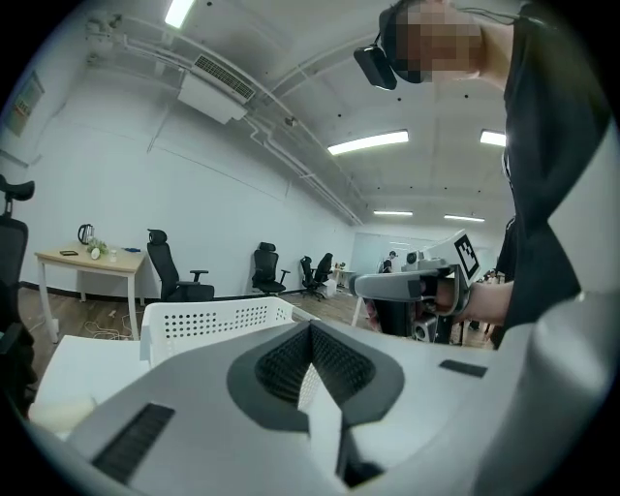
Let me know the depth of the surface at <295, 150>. 2.87 metres
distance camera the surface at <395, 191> 4.39 metres
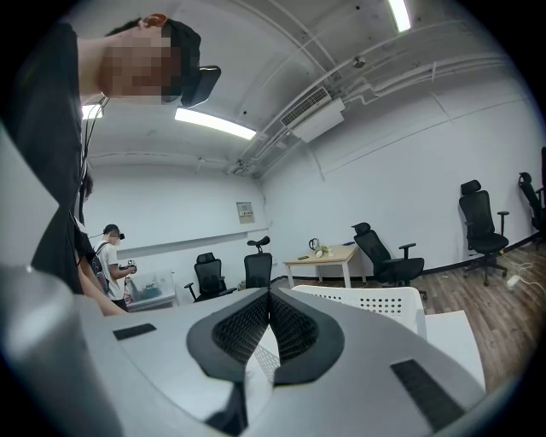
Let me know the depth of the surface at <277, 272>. 3.51 metres
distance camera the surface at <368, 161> 1.74 metres
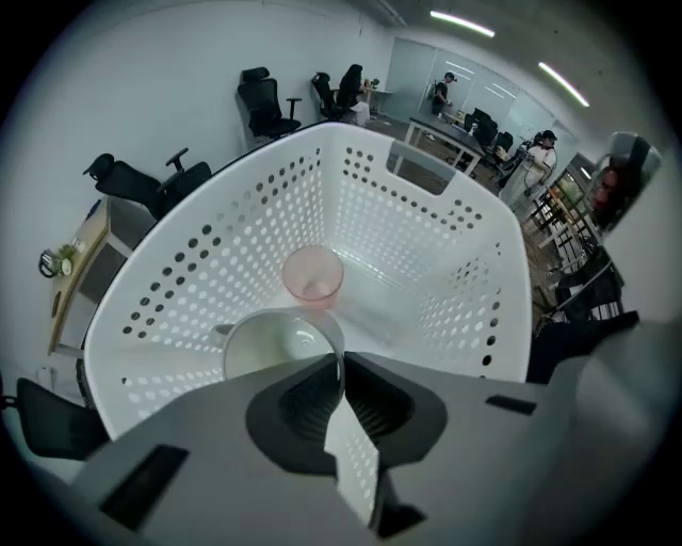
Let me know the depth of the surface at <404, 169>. 1.98 metres
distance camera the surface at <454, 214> 0.17 metres
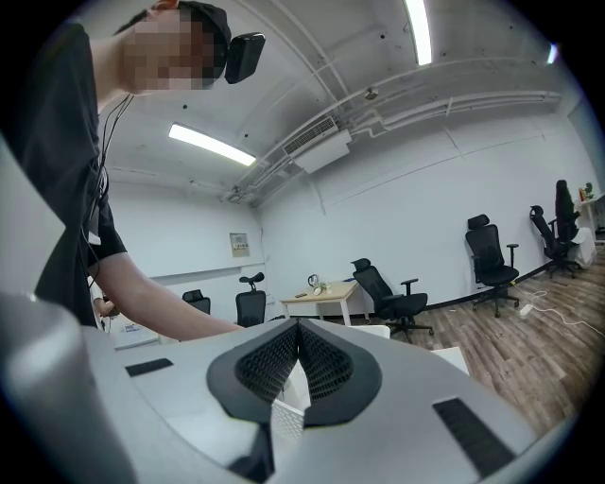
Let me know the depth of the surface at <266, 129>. 1.96 metres
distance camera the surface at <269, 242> 3.54 metres
